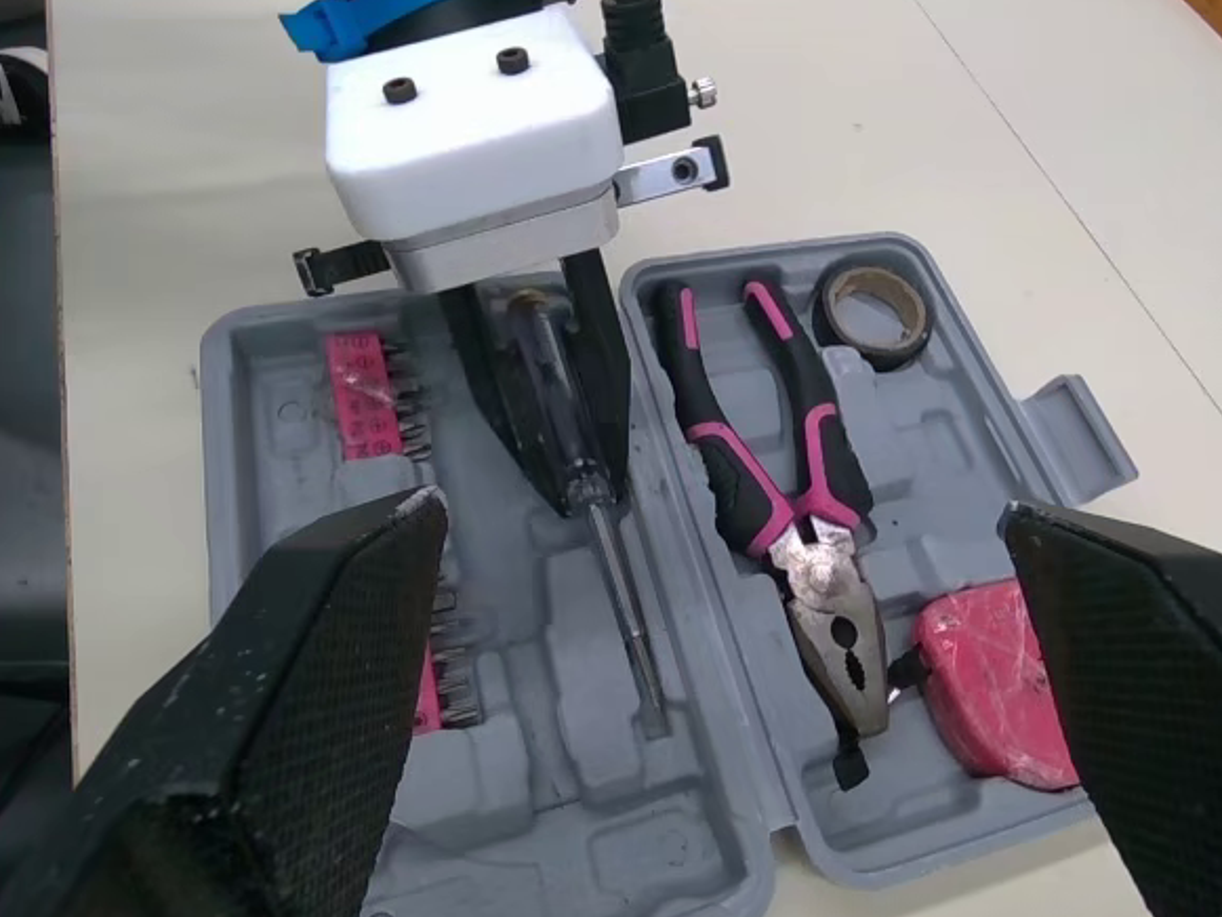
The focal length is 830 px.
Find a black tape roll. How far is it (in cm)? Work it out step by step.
Position in the image: (846, 282)
Edge pixels: (819, 291), (926, 340)
Size in pixels = √((926 - 819)² + (340 - 291)²) = 118 px
Physical size ≈ 4.1 cm
Distance = focal length · physical size / size in pixels = 830 · 4.1 / 118 = 28.8 cm
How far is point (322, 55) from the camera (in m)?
0.174
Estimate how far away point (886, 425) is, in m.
0.266
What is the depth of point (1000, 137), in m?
0.378
